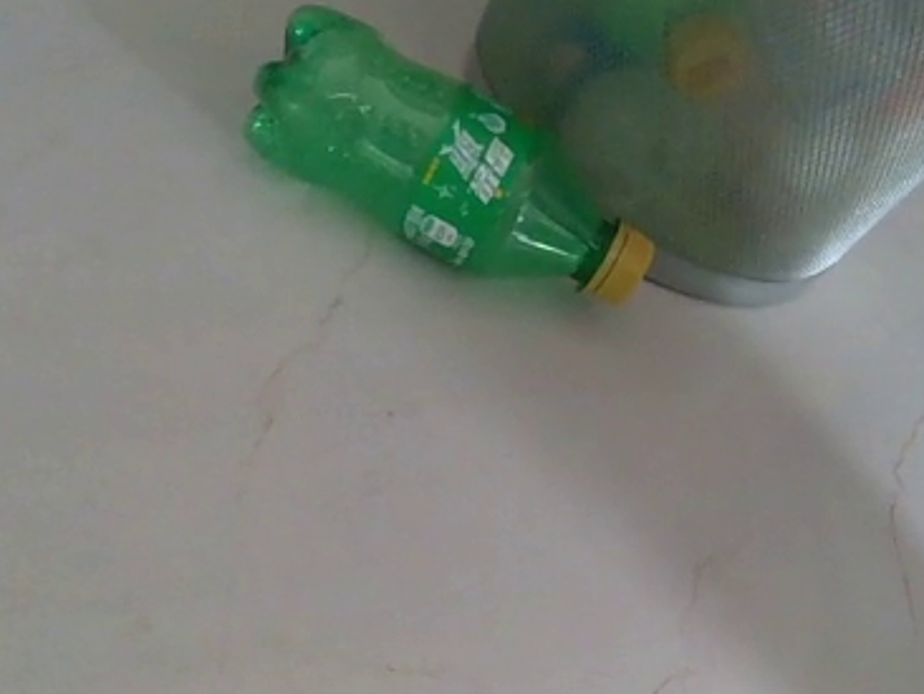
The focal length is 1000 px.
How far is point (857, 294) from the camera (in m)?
0.515
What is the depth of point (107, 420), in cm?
29.8
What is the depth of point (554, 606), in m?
0.328
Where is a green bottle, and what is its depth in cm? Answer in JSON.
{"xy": [362, 122], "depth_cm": 36.2}
